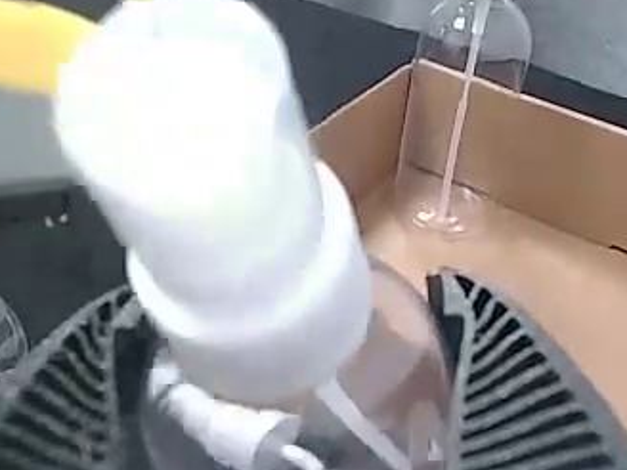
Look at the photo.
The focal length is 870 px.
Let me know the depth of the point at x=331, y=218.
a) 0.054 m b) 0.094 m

b)

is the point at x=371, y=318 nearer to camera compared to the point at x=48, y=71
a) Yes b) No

b)

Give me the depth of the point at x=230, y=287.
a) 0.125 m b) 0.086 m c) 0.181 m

b)

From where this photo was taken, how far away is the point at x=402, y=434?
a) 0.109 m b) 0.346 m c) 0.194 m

a)

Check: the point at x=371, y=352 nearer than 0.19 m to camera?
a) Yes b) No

a)

